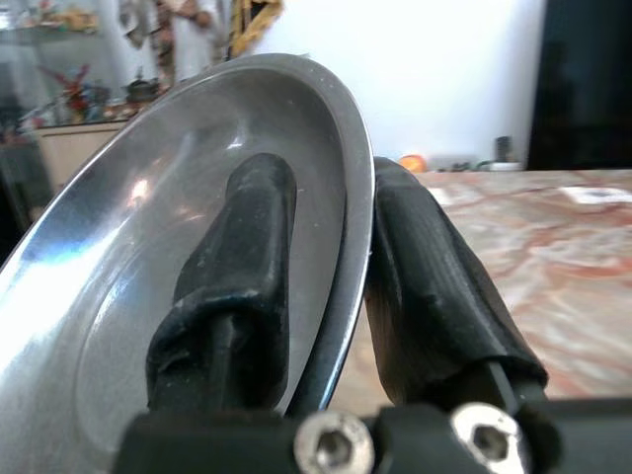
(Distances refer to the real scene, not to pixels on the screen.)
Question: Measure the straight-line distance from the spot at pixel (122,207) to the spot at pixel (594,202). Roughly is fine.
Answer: Roughly 68 cm in a straight line.

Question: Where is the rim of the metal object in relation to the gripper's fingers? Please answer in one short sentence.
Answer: The rim of the metal object is between the gripper's two fingers.

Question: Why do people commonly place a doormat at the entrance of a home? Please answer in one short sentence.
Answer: A doormat allows people to wipe dirt from their shoes before entering.

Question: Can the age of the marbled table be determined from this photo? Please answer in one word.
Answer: No

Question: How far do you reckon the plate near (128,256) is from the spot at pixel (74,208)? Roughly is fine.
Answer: Straight line: 4 cm.

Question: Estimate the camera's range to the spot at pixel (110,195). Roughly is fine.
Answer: Looks like 21 cm.

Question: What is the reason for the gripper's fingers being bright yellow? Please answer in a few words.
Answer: They are black, not yellow.

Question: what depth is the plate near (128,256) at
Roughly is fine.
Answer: It's about 20 cm away.

